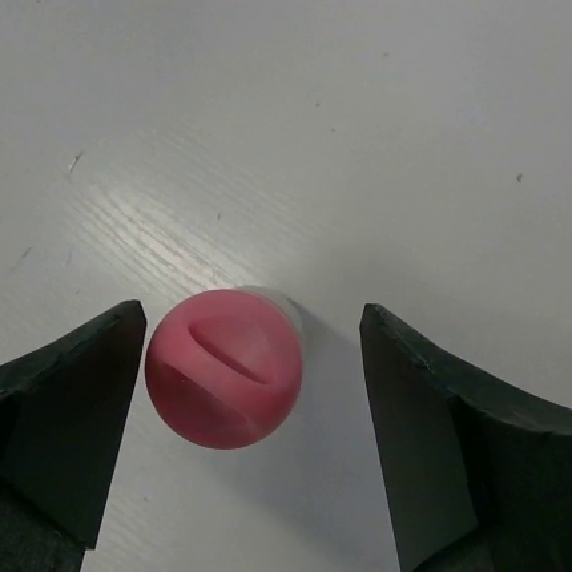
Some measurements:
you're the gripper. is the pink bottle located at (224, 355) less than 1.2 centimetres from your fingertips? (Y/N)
N
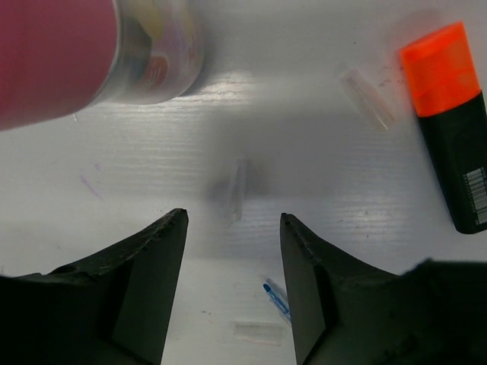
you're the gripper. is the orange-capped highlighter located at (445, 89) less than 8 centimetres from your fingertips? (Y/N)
N
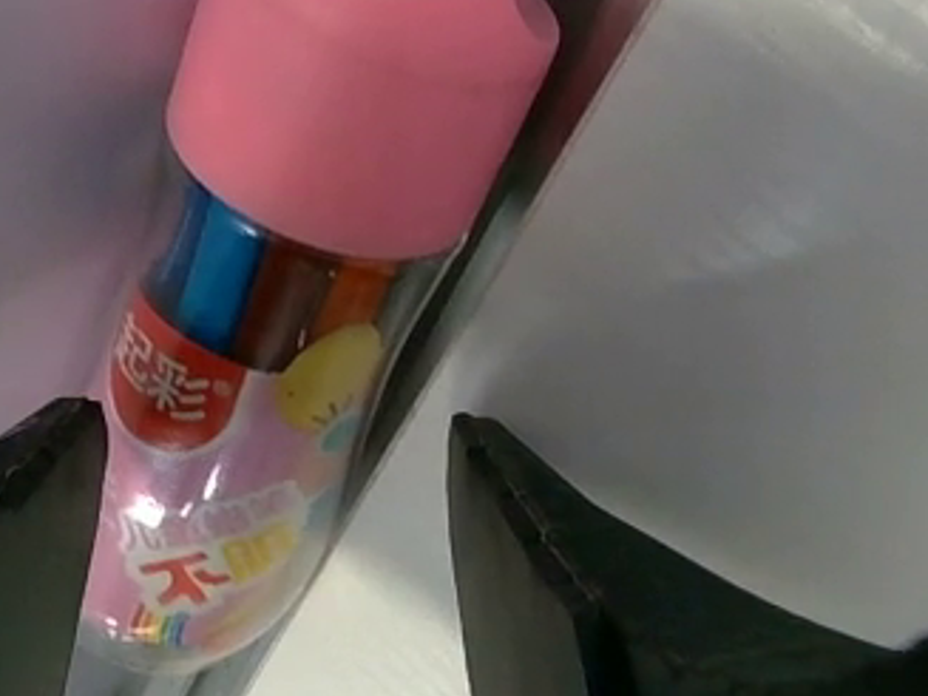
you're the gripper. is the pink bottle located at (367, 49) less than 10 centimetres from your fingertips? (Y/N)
Y
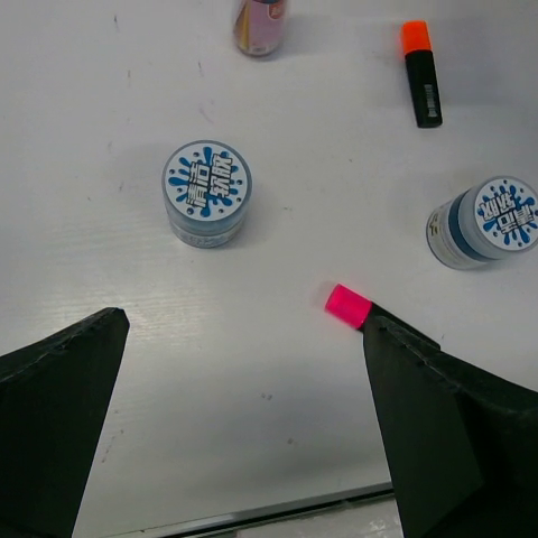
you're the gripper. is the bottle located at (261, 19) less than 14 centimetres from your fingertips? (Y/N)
N
